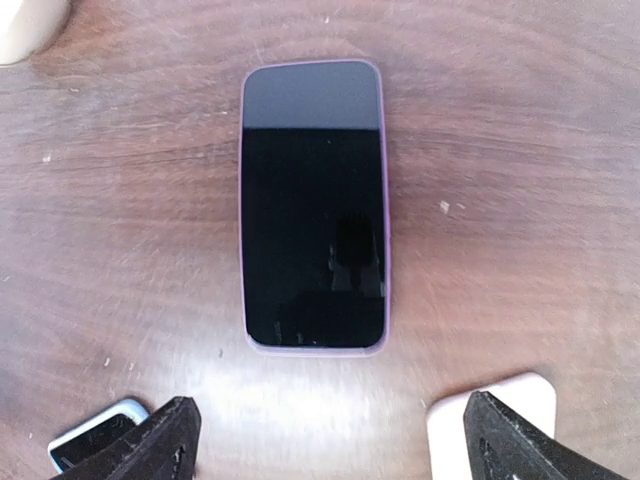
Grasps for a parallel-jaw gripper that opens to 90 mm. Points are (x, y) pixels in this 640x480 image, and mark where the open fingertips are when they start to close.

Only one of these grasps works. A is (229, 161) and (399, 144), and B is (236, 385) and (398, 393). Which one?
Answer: A

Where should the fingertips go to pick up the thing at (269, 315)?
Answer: [[226, 209], [404, 207]]

